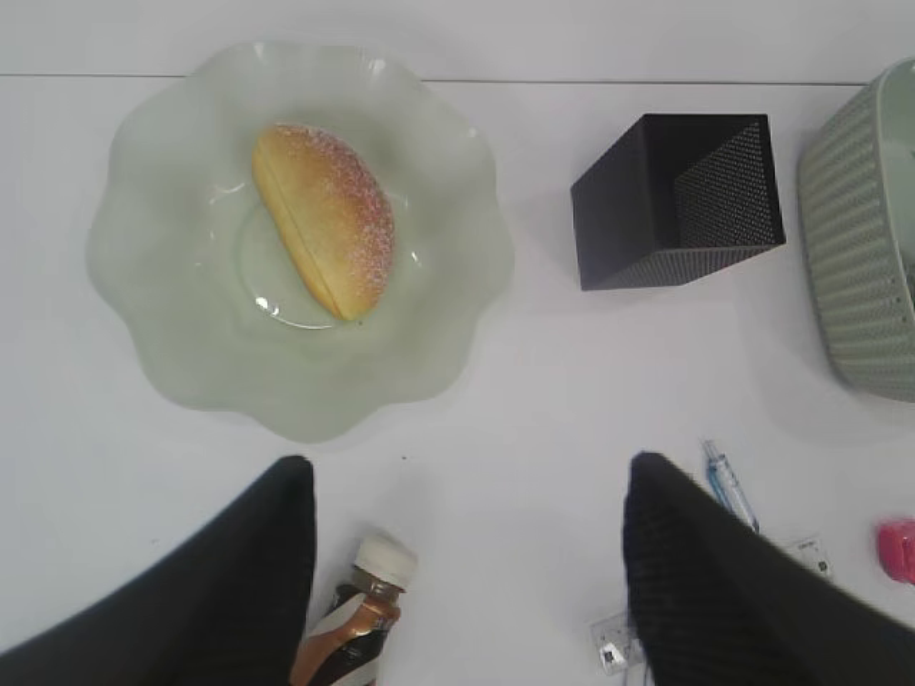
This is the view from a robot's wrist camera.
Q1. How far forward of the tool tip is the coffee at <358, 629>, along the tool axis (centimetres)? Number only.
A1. 17.7

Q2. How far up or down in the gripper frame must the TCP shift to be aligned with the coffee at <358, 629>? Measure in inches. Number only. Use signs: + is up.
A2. -7.9

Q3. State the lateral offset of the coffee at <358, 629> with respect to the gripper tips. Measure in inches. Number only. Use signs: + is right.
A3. -2.1

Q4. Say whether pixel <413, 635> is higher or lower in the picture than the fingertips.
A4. lower

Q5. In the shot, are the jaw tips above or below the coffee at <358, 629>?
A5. above

